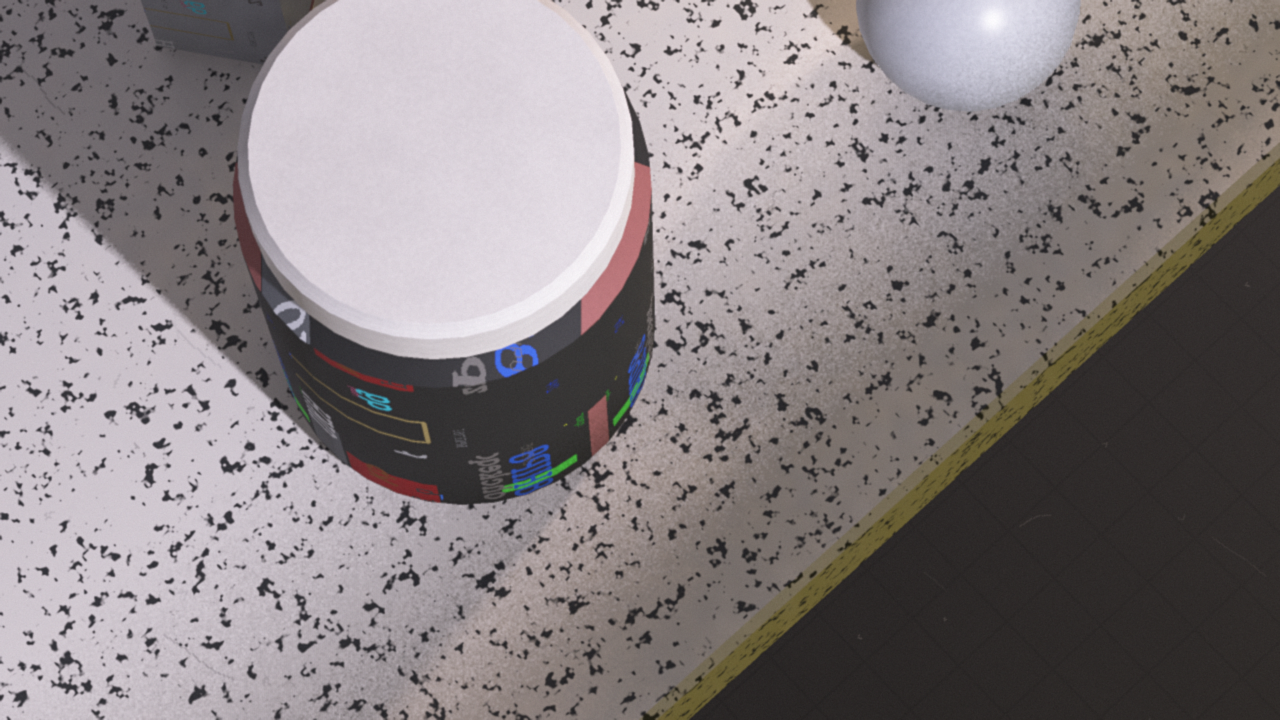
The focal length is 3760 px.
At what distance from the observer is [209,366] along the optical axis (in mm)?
721

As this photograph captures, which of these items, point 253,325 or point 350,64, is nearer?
point 350,64

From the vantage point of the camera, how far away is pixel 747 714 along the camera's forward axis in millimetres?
1353

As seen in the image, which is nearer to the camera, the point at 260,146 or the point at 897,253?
the point at 260,146

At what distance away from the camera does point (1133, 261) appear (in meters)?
0.725

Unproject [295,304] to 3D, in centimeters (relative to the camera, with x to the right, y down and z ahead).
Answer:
(-5.8, -0.9, 63.5)

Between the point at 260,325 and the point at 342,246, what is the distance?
0.351 feet

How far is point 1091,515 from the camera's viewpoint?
54.09 inches

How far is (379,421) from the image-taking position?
661 millimetres

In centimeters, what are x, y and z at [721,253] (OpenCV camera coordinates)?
(1.6, -2.1, 72.7)

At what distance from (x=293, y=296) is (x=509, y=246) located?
0.039 m

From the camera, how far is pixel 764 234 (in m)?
0.728

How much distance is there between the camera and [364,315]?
617mm

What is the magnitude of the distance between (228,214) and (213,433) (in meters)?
0.044

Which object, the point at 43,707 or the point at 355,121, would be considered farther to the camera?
the point at 43,707

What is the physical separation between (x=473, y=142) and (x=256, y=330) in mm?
113

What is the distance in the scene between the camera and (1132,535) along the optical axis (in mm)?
1371
